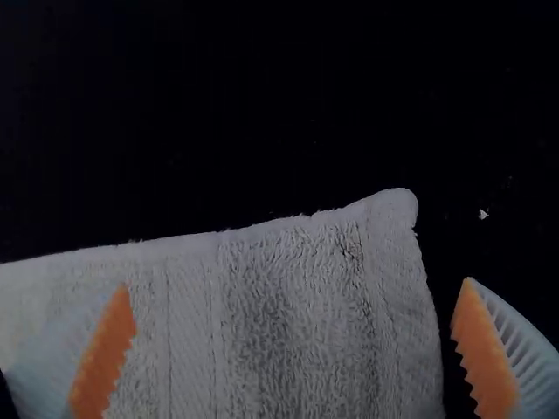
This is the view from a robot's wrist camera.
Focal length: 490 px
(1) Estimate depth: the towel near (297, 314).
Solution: 131 mm
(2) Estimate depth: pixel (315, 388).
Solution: 122 mm
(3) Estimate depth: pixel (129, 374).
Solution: 149 mm
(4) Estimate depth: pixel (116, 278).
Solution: 162 mm
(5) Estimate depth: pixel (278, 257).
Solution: 138 mm
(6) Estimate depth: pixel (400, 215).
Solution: 123 mm
